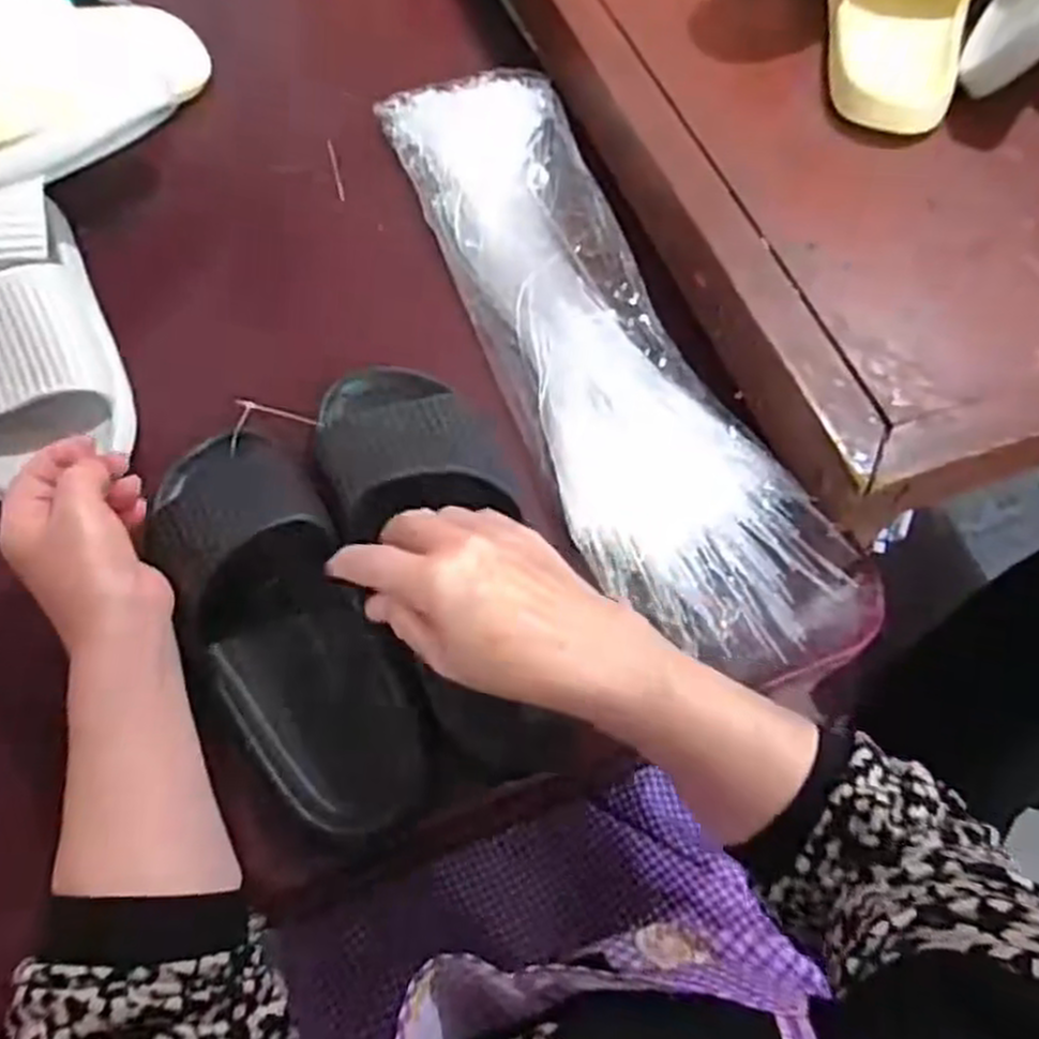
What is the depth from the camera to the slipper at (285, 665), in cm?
47.4
